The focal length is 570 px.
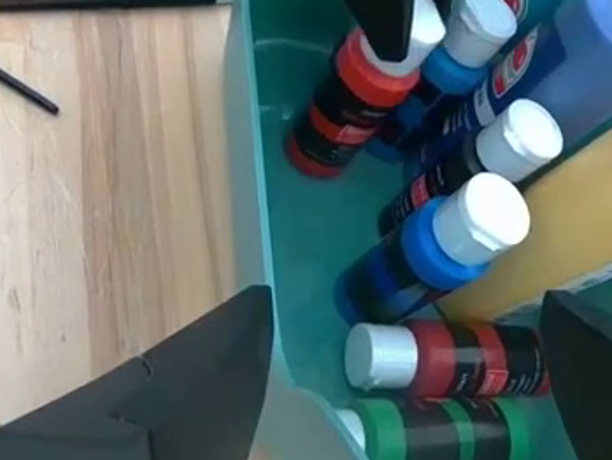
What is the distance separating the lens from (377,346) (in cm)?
22.7

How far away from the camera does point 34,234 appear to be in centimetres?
22.9

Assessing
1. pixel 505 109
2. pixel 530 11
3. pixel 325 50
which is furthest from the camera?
pixel 325 50

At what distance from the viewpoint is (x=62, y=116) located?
0.832ft

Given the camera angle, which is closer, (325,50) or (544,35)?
(544,35)

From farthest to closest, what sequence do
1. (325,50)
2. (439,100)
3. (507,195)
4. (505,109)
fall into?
1. (325,50)
2. (439,100)
3. (505,109)
4. (507,195)

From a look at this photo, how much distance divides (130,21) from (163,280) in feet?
0.440

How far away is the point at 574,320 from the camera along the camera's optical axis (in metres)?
0.088

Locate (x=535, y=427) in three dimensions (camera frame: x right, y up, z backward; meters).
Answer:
(0.101, -0.087, -0.240)

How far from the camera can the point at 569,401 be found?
3.60 inches

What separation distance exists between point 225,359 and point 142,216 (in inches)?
7.12

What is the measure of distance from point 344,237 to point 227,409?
7.99 inches

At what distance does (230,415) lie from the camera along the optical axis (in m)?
0.082

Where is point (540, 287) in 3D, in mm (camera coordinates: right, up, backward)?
(98, -24, -229)

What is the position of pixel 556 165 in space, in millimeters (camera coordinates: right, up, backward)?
(100, 26, -218)

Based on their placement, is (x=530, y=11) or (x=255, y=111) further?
(x=530, y=11)

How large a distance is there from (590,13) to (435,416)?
0.541 feet

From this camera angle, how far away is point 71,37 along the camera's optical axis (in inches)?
10.68

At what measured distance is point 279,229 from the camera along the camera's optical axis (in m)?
0.269

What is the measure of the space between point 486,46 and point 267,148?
0.377 ft

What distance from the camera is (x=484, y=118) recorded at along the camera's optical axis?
24.8 centimetres

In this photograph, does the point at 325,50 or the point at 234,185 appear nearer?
the point at 234,185

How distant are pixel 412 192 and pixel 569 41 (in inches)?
3.69
